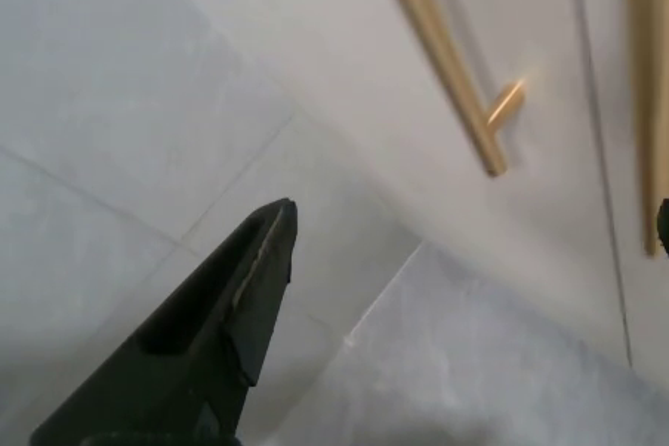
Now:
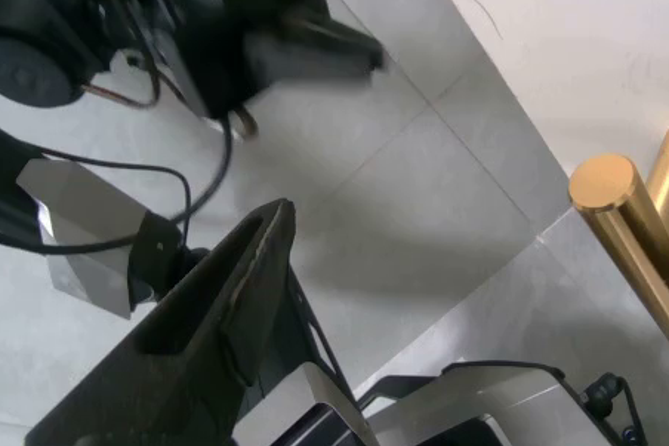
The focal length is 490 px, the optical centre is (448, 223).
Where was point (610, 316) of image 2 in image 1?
[432, 415]
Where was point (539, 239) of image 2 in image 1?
[347, 341]
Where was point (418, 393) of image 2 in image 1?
out of view
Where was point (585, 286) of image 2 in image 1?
[403, 387]
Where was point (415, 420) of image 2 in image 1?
out of view
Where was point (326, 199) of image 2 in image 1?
[52, 386]
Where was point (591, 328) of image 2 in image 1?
[416, 432]
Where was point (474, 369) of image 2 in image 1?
out of view
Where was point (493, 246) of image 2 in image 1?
[297, 369]
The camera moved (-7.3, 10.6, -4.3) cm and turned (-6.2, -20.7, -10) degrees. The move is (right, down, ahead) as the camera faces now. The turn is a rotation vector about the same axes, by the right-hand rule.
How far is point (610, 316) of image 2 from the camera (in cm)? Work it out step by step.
Same point in image 1: (432, 415)
Lens distortion: small
With the camera's turn undone = (432, 415) rotated by (6.2, 20.7, 10) degrees = (582, 373)
Parallax in y = 373 - 316 = 57 px
Pixels from centre = 373 - 223 = 150 px
Depth = (focal length * move down - pixels from centre * move ahead) / parallax = (490 * 10.6 - 150 * (-4.3)) / 57 = (5194 - (-645)) / 57 = 5839 / 57 = 102.4 cm
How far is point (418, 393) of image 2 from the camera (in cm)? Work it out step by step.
Same point in image 1: out of view, so can't triangulate
Depth ≈ 81.8 cm
